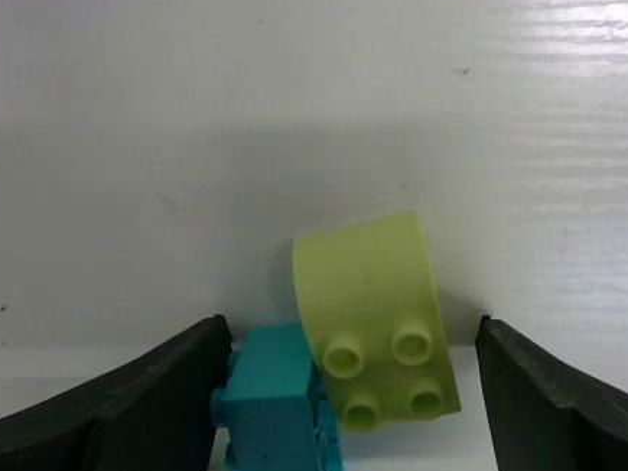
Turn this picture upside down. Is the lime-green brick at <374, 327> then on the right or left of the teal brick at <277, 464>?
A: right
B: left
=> B
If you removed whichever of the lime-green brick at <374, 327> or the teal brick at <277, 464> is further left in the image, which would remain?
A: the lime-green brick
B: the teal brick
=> A
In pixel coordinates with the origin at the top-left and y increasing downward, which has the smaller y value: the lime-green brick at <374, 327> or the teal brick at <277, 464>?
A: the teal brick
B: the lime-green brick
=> B
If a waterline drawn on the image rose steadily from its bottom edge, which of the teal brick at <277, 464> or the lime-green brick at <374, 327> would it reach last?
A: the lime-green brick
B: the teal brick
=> A
